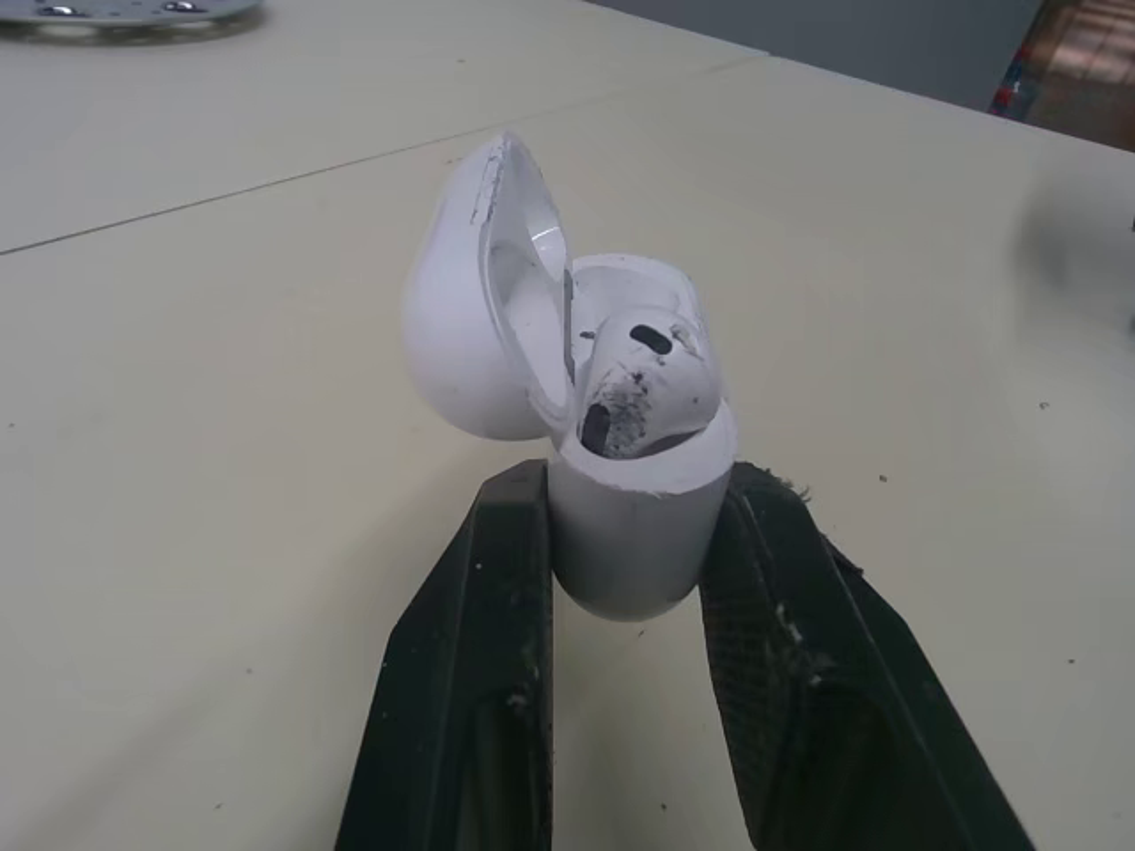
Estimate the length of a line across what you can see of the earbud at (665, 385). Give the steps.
Actual size ~ 1.4 cm
Edges: (587, 378), (720, 391)
Size in pixels = sqrt((720 - 587)**2 + (391 - 378)**2) = 134 px
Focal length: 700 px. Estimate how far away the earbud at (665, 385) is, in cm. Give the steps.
Depth = focal length * actual size / size in pixels = 700 * 1.4 / 134 = 7.3 cm
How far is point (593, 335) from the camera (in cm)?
7.9
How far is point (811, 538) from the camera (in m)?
0.071
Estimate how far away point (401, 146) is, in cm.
30.6
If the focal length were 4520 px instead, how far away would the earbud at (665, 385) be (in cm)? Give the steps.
Depth = focal length * actual size / size in pixels = 4520 * 1.4 / 134 = 47.2 cm
